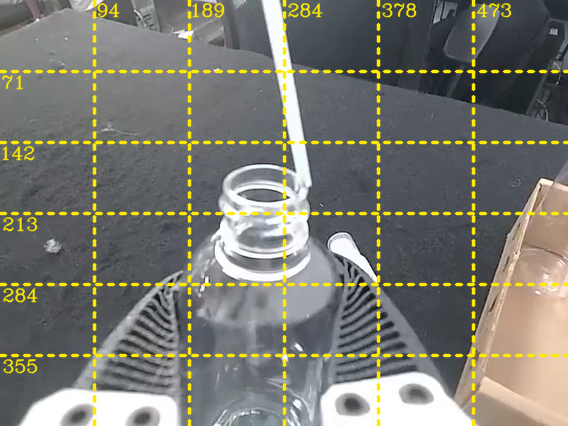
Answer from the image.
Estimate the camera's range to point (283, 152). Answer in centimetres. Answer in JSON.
{"estimate_cm": 39.7}

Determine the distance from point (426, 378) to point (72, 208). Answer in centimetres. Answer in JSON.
{"estimate_cm": 34.6}

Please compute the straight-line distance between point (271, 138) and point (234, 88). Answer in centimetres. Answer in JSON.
{"estimate_cm": 11.9}

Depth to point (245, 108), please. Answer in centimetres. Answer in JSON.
{"estimate_cm": 45.9}

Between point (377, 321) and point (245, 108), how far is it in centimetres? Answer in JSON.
{"estimate_cm": 39.1}

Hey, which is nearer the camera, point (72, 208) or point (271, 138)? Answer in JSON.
{"estimate": "point (72, 208)"}

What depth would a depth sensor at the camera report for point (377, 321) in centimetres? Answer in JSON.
{"estimate_cm": 10.0}

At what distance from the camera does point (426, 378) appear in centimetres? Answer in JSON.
{"estimate_cm": 8.2}

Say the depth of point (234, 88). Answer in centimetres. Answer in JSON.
{"estimate_cm": 49.5}

